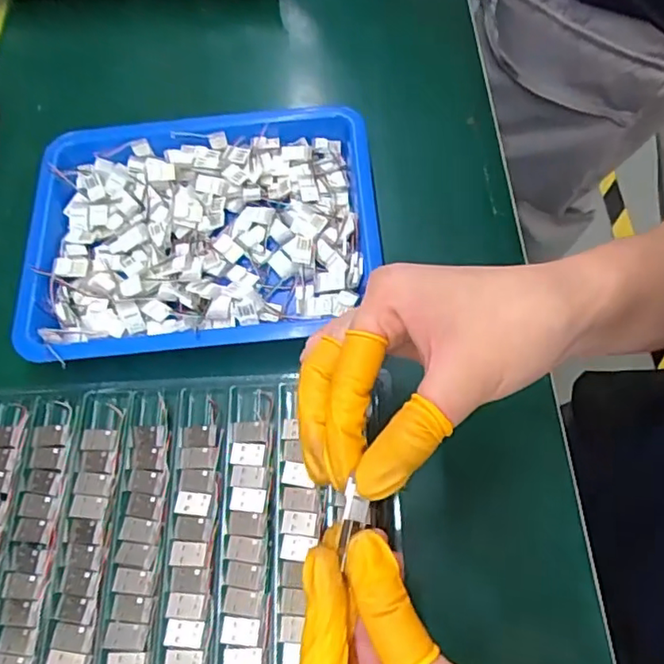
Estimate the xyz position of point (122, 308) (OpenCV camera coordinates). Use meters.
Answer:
(-0.125, -0.014, 0.358)

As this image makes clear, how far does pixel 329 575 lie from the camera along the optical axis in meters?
0.20

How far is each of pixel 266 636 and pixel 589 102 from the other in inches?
19.91

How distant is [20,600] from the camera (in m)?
0.30

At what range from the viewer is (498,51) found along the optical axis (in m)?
0.56

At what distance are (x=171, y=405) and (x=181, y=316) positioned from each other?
0.179 ft

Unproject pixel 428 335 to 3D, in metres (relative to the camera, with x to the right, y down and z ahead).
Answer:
(0.037, 0.002, 0.223)

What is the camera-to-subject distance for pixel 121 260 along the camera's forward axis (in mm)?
382

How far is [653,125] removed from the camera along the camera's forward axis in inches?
22.13

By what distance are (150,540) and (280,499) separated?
7.0 centimetres

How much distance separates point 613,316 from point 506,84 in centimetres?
41.8

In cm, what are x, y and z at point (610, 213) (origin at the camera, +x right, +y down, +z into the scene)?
(64.7, -27.6, 136.5)

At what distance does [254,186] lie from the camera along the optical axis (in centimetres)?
39.6

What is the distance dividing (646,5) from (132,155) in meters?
0.38

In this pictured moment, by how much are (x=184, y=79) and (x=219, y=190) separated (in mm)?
213

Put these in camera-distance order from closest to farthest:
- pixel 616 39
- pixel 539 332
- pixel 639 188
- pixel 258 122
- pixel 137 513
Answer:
pixel 539 332
pixel 137 513
pixel 258 122
pixel 616 39
pixel 639 188

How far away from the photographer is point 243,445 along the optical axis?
32.5 centimetres

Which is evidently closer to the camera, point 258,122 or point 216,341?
point 216,341

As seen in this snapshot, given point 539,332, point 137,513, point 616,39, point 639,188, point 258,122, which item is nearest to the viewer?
point 539,332

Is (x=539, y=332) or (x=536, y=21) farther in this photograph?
(x=536, y=21)

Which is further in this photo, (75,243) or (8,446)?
(75,243)

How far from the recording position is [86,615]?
29.2cm

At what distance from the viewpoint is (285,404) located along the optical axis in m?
0.34
